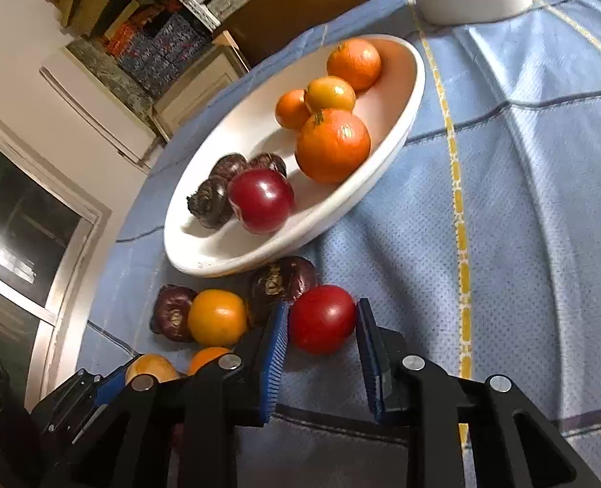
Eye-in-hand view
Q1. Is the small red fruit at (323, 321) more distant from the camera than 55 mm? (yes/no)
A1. yes

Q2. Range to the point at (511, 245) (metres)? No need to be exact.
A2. 0.10 m

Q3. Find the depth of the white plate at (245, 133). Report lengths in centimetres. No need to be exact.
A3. 31 cm

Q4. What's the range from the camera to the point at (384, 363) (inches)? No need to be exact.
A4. 3 in

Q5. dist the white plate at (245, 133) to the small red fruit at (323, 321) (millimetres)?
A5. 258 mm

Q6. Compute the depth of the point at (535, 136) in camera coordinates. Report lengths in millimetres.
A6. 111 mm

